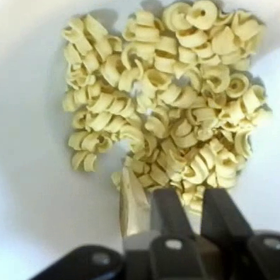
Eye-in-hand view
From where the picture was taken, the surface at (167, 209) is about 152mm away.
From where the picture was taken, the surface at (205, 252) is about 145mm away.
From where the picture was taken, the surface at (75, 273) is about 112mm away.
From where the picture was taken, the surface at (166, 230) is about 140mm away.
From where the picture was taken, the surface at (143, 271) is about 123mm away.
